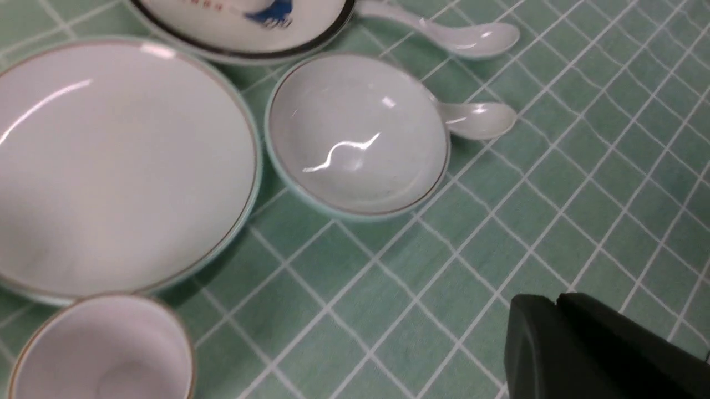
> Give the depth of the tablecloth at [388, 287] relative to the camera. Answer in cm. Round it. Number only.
34
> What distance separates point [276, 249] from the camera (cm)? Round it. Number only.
33
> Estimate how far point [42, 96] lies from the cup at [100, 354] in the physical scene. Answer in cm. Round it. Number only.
17
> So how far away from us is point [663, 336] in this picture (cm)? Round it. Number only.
38
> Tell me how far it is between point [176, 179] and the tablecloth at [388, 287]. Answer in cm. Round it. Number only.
16
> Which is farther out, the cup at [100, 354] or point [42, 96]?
point [42, 96]
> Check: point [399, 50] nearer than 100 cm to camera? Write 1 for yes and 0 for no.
1
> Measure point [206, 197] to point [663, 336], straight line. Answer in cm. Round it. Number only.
35
